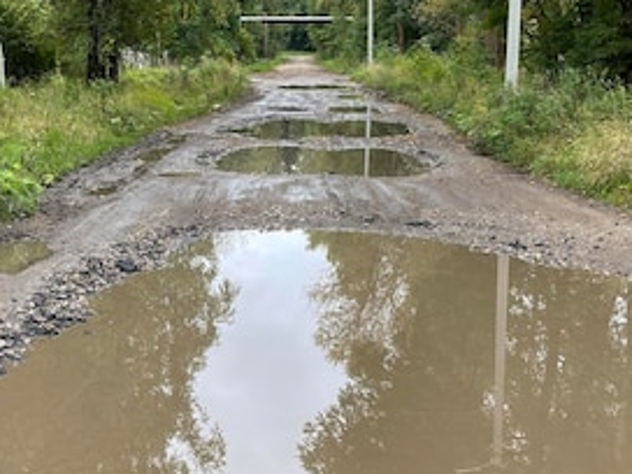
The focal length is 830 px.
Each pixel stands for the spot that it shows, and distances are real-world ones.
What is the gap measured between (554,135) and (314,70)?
154ft

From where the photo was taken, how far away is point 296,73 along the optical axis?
185 feet

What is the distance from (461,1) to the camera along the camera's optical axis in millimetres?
29703

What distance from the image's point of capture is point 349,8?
53.6 meters

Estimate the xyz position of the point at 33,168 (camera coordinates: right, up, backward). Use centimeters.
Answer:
(-437, 105, -1264)

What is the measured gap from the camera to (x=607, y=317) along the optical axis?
7.34 meters

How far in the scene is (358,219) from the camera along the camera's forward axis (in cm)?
1079

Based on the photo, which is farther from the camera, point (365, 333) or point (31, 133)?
point (31, 133)

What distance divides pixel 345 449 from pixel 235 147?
13.3 metres

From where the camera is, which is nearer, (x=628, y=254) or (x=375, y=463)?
(x=375, y=463)

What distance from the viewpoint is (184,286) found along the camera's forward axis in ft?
27.0

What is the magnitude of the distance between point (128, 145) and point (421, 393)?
13189 millimetres

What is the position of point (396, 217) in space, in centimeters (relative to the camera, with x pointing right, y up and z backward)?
(104, 25, -1087)

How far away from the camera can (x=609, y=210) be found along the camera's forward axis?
10.9m

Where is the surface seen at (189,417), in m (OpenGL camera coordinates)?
(-0.84, -1.20, -5.44)

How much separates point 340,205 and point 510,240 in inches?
107

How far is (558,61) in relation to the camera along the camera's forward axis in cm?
1947

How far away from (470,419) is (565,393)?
867 mm

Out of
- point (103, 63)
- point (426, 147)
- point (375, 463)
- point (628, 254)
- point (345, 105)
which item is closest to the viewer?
point (375, 463)

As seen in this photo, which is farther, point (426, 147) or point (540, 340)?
point (426, 147)

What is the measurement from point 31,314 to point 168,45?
29604 mm

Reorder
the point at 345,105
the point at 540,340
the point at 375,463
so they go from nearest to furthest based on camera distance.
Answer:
the point at 375,463
the point at 540,340
the point at 345,105

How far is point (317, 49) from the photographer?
77.9 m
